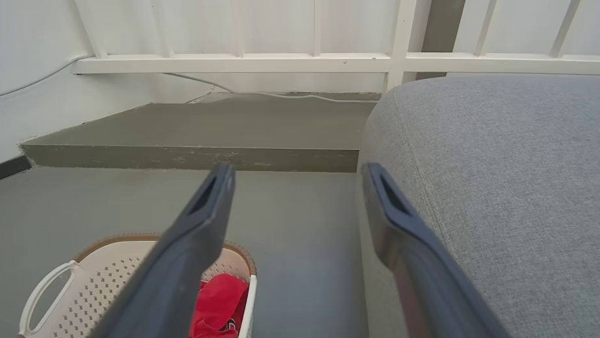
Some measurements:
- the basket at x=85, y=296/the point at x=512, y=152 closer to camera: The point at x=512, y=152
- foreground pick, the point at x=126, y=43 vs the point at x=276, y=209: The point at x=276, y=209
- farther item, the point at x=579, y=239 vs the point at x=101, y=217: The point at x=101, y=217
- nearer of the point at x=8, y=128 and the point at x=43, y=253: The point at x=43, y=253
- Euclidean the basket at x=85, y=296–the point at x=8, y=128: 61.2 cm
- Euclidean the point at x=101, y=217–the point at x=276, y=209: 40.8 cm
- spatial distance the point at x=579, y=239 to the point at x=43, y=253: 85.8 cm
